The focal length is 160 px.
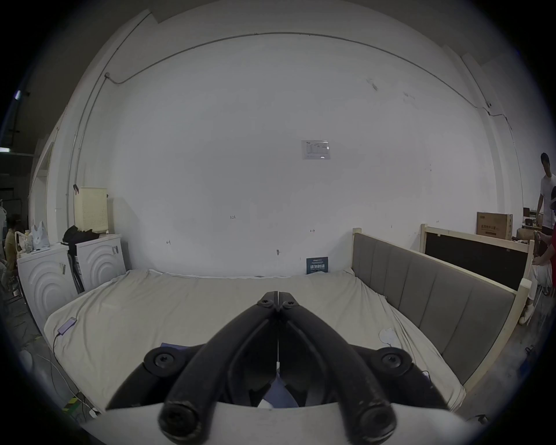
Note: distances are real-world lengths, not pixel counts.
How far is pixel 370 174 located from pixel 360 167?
10.9 cm

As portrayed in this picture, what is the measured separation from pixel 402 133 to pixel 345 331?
1751mm

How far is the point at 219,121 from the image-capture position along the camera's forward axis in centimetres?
118.7

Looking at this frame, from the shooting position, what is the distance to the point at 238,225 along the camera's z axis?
125.7 cm

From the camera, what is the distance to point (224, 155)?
1213 millimetres

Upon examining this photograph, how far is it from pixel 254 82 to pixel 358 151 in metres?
1.128

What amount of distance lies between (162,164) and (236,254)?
1080 mm

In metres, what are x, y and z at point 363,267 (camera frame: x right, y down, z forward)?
(0.558, 0.290, 0.953)

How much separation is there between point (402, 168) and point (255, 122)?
1.383 meters

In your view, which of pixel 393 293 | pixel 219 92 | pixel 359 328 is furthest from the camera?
pixel 219 92

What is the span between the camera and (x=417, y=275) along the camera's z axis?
46.6 cm

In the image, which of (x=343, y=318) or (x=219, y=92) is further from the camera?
(x=219, y=92)

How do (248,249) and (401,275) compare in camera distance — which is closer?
(401,275)

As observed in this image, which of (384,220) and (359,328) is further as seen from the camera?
(384,220)

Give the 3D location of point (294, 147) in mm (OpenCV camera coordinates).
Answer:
(126, -587, 1203)

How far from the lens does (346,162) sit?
120.8cm

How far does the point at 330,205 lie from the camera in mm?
1239

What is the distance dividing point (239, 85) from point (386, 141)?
145.4 centimetres

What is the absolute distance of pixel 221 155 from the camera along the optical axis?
1.213 metres

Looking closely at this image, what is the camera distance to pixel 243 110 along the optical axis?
3.857 feet

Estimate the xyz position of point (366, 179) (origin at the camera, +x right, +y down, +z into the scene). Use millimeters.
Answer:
(736, -358, 1217)

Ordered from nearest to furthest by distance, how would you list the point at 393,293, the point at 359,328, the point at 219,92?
the point at 359,328 → the point at 393,293 → the point at 219,92

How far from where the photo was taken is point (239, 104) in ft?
3.839
